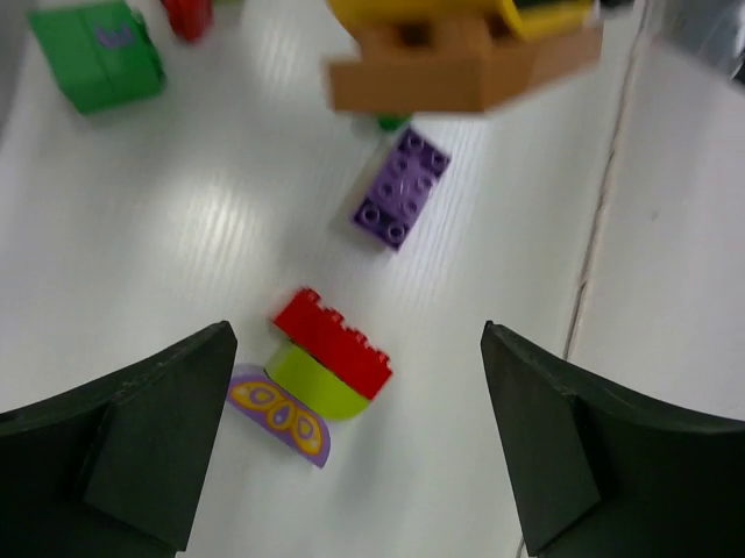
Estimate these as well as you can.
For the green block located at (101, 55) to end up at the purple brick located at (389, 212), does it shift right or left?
Right.
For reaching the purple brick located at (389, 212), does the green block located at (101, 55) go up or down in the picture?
Down.
